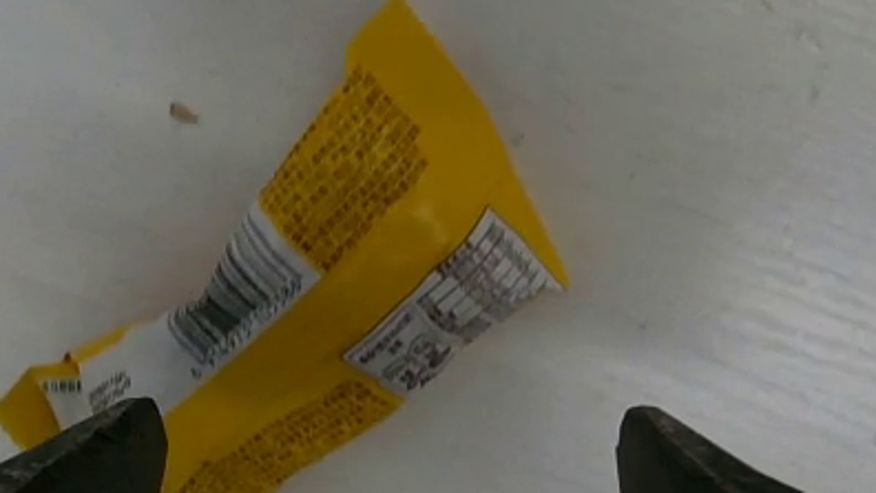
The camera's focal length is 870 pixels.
(1) How far are the pincers' tips from the yellow packet near (392,239)? A rough figure will do.
Solution: Approx. 3 cm
